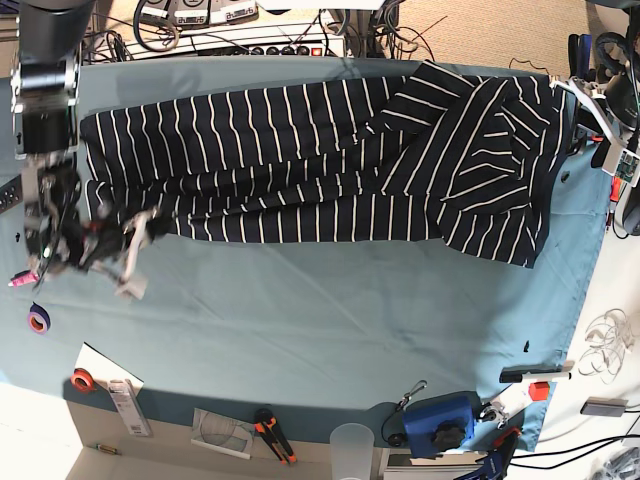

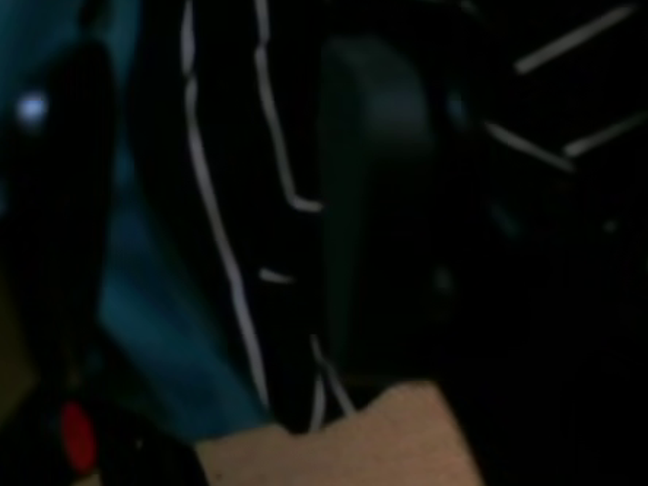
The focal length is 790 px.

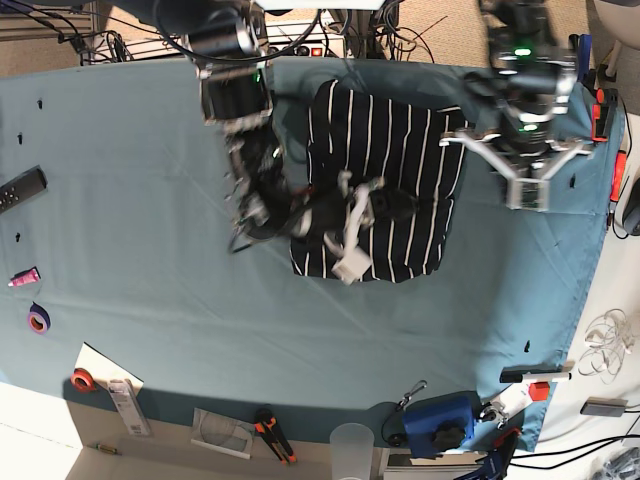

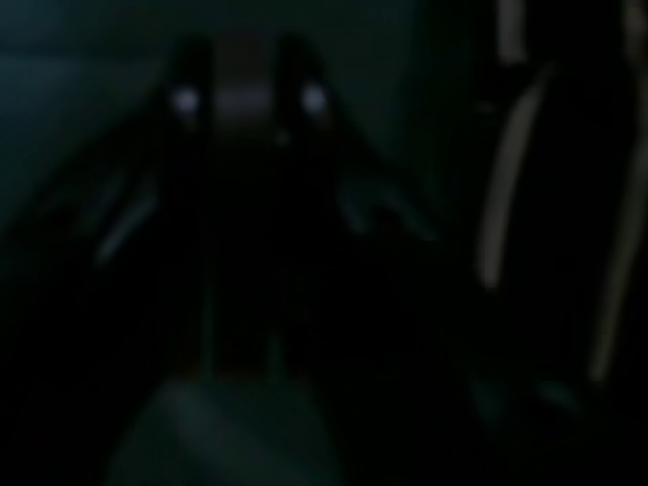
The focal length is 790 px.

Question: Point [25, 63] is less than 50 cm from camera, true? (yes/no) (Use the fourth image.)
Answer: Yes.

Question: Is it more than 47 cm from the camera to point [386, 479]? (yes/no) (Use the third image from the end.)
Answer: Yes.

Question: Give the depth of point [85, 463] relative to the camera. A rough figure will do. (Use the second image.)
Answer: 25 cm.

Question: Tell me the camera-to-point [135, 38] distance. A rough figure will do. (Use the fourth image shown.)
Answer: 23 cm.

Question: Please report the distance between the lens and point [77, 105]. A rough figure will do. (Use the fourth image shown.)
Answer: 23 cm.

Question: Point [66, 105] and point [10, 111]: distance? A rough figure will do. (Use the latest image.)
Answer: 2 cm.

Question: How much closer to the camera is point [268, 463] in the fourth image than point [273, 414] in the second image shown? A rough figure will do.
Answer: 4 cm.

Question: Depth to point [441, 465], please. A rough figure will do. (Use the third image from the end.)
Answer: 101 cm.

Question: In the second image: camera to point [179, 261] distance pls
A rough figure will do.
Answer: 26 cm.

